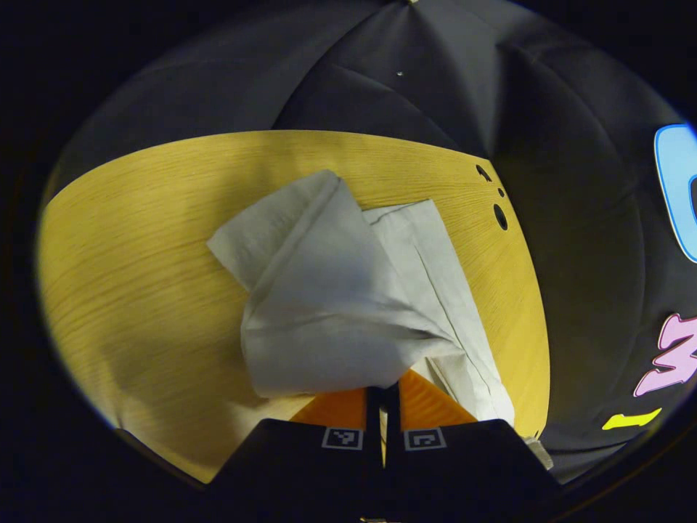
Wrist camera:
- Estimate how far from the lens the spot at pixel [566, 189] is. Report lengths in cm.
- 26.2cm
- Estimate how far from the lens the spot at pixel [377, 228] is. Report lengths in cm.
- 17.3cm
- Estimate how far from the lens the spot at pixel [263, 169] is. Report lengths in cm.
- 13.9cm
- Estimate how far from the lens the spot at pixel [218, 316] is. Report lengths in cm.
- 10.9cm
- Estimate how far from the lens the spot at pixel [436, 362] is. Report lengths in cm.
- 16.4cm
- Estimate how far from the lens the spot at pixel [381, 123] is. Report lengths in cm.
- 37.6cm
